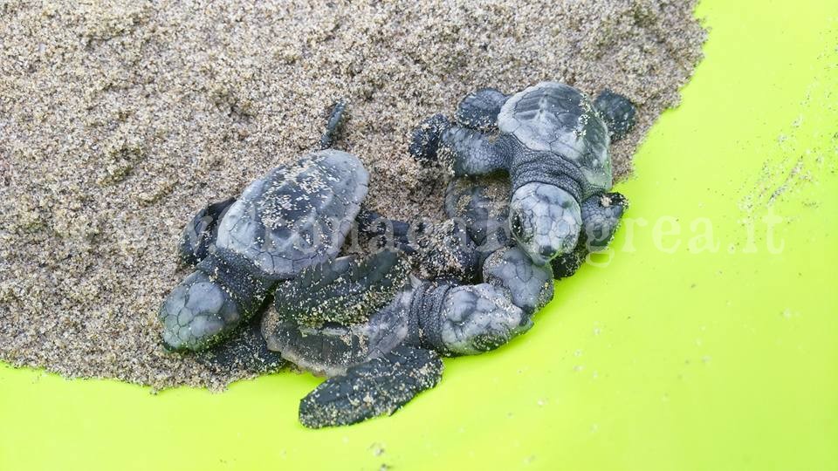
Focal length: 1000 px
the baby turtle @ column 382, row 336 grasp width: 36 millimetres
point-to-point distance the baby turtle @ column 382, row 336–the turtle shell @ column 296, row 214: 38 millimetres
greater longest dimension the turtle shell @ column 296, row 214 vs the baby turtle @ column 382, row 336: the baby turtle
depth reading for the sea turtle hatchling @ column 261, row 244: 247 millimetres
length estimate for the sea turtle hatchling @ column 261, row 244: 65 millimetres
